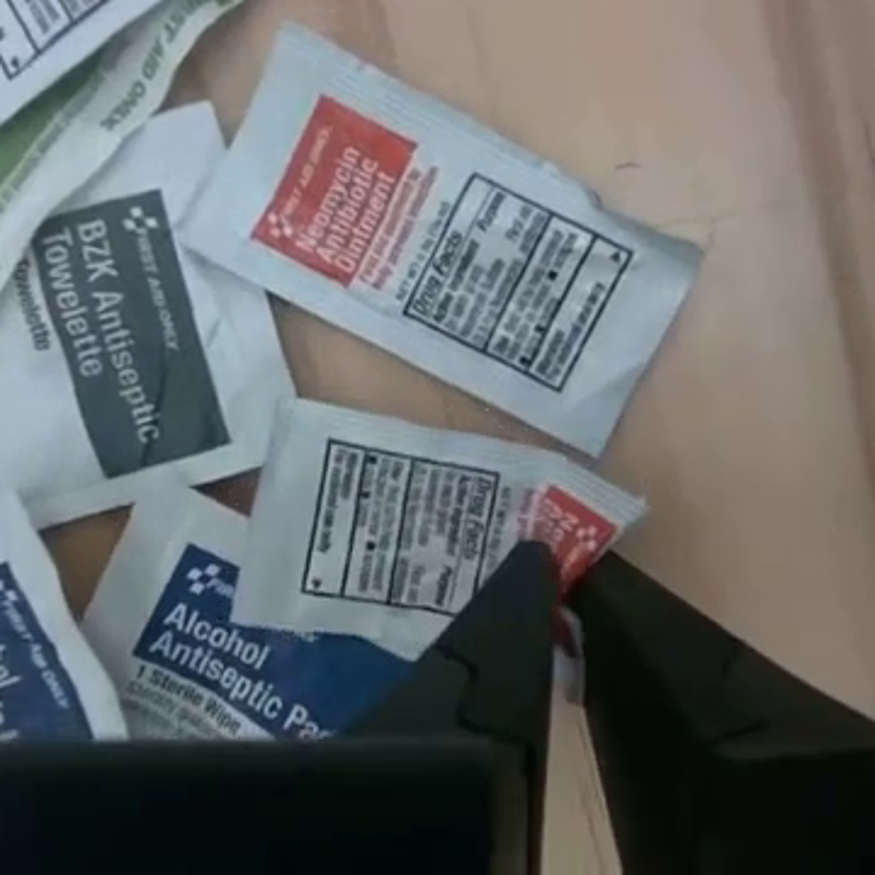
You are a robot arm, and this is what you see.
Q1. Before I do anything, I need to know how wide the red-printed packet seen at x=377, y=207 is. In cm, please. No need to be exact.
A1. 3 centimeters.

